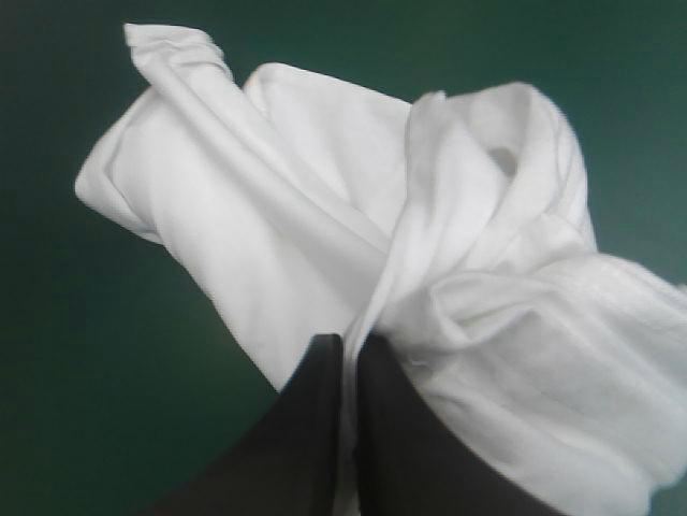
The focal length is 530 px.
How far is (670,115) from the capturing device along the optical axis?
0.867ft

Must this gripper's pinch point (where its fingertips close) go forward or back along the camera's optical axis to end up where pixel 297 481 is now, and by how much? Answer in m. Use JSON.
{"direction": "back", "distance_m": 0.056}

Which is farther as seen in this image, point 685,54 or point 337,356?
point 685,54

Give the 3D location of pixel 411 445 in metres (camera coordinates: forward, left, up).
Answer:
(0.076, -0.010, -0.030)

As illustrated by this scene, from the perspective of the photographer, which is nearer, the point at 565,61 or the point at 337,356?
the point at 337,356

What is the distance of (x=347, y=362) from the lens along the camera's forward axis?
107 millimetres

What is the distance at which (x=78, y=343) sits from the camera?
329 mm

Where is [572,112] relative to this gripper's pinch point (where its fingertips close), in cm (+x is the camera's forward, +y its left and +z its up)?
(15.9, -12.0, 9.6)

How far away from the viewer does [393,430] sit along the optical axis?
8.0cm

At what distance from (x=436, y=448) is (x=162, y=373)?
0.864 feet

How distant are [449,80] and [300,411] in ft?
0.86

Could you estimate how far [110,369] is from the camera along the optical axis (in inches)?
12.47

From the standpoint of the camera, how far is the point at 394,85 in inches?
12.60

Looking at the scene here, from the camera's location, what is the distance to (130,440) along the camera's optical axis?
30.1 cm

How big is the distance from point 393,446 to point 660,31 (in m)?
0.29

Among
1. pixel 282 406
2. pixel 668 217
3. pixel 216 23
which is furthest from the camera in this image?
pixel 216 23

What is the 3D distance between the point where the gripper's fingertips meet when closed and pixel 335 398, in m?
0.03

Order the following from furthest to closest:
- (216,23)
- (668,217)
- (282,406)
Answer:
(216,23), (668,217), (282,406)

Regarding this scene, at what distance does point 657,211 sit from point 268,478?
25.0 cm

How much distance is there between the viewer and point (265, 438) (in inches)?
3.06

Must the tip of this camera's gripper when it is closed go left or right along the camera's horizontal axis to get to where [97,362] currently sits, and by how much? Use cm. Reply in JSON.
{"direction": "left", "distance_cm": 14.8}

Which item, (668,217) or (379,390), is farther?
(668,217)

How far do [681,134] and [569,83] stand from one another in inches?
2.34

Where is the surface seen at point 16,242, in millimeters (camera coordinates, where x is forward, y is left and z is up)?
(373, 227, -7)

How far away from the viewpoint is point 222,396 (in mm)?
292

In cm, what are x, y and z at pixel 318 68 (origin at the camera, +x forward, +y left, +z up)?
(34.2, 1.5, 10.6)

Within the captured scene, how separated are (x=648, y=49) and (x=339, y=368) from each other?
265 mm
